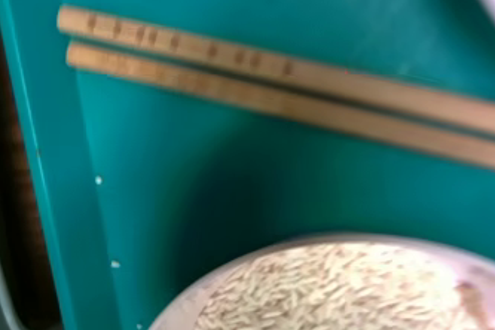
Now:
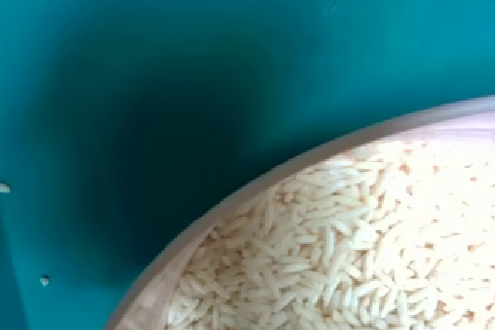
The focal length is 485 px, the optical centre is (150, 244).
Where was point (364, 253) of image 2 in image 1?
[317, 307]
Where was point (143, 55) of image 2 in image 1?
[177, 177]
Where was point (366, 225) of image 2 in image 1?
[317, 288]
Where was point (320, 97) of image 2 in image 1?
[288, 205]
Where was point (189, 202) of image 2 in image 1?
[207, 268]
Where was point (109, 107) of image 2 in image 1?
[156, 207]
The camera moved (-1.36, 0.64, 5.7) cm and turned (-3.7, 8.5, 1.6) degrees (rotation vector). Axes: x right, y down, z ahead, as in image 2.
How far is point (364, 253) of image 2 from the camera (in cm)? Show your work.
Match in image 1: (317, 307)
Lens distortion: small
Without the rotation = (317, 307) rotated by (3.7, -8.5, -1.6) degrees = (240, 270)
Parallax in x = 240 - 364 = -124 px
Pixels from centre = 240 - 150 = 90 px
Depth = (focal length × move right - pixels from centre × move ahead) / parallax = (485 × (-1.36) - 90 × 5.7) / (-124) = (-659.6 - 513) / (-124) = -1172.6 / (-124) = 9.5 cm
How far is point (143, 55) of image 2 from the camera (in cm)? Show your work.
Match in image 1: (177, 177)
Lens distortion: small
Without the rotation = (177, 177) rotated by (3.7, -8.5, -1.6) degrees = (102, 145)
Parallax in y = 145 - 55 = 90 px
Pixels from centre = 145 - 244 = -99 px
Depth = (focal length × move down - pixels from centre × move ahead) / parallax = (485 × 0.64 - (-99) × 5.7) / 90 = (310.4 - (-564.3)) / 90 = 874.7 / 90 = 9.7 cm
